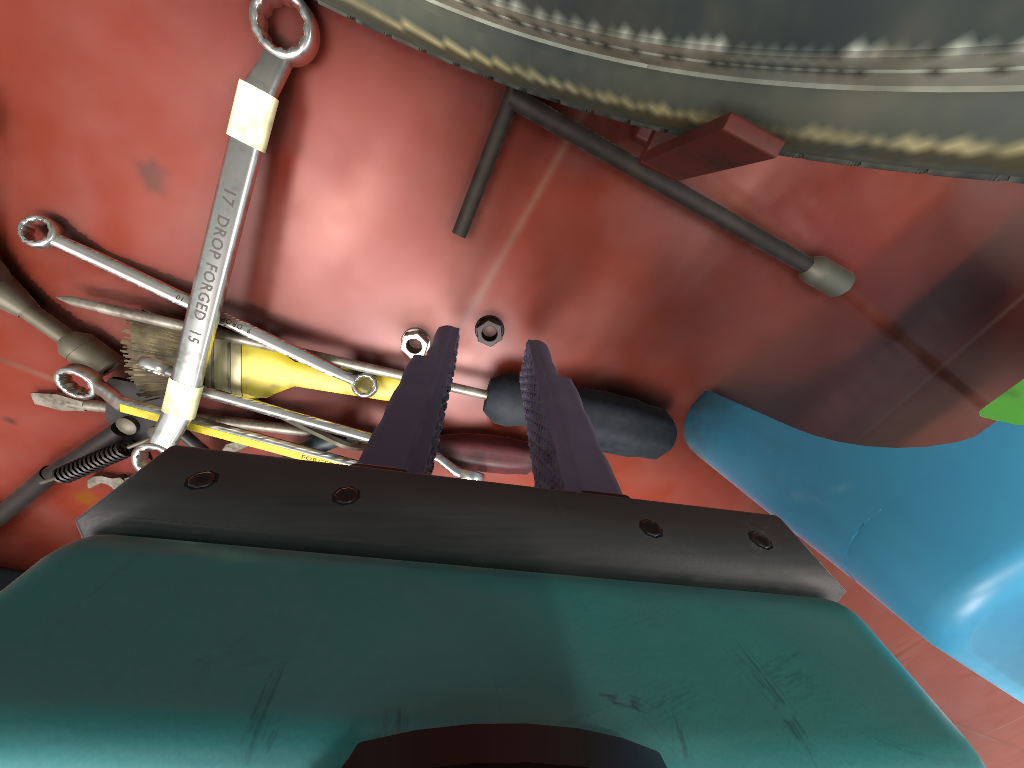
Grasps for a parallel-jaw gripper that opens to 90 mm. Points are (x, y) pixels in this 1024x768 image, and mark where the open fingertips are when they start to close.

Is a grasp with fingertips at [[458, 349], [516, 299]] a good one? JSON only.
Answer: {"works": true}

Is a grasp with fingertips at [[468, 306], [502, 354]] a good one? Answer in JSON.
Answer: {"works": true}

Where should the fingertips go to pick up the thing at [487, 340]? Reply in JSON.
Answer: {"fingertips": [[458, 328], [519, 329]]}

